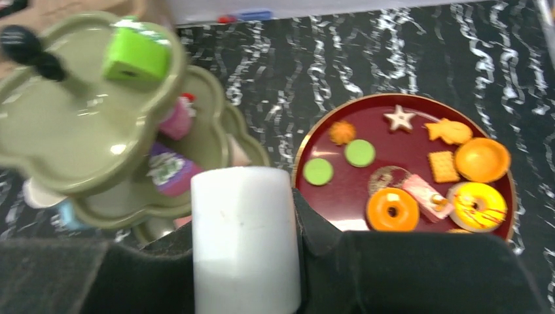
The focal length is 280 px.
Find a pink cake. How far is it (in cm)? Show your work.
Location: (436, 207)
Edge pixels: (420, 205), (434, 189)
Span in pixels = sqrt((434 - 420)**2 + (205 - 189)**2) = 21 px
Real span ~ 2.9 cm
Distance = focal length * real span / span in pixels = 280 * 2.9 / 21 = 38.7 cm
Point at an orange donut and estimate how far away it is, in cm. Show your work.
Location: (392, 206)
Edge pixels: (366, 209), (418, 209)
Span in pixels = 418 - 366 = 52 px
Real span ~ 6.8 cm
Distance = focal length * real span / span in pixels = 280 * 6.8 / 52 = 36.6 cm
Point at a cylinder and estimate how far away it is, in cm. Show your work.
Location: (245, 250)
Edge pixels: (192, 242), (296, 239)
Span in pixels = sqrt((296 - 192)**2 + (242 - 239)**2) = 104 px
Real span ~ 2.9 cm
Distance = focal length * real span / span in pixels = 280 * 2.9 / 104 = 7.8 cm
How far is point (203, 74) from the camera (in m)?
0.39
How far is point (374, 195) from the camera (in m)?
0.40
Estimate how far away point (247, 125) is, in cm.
51.1
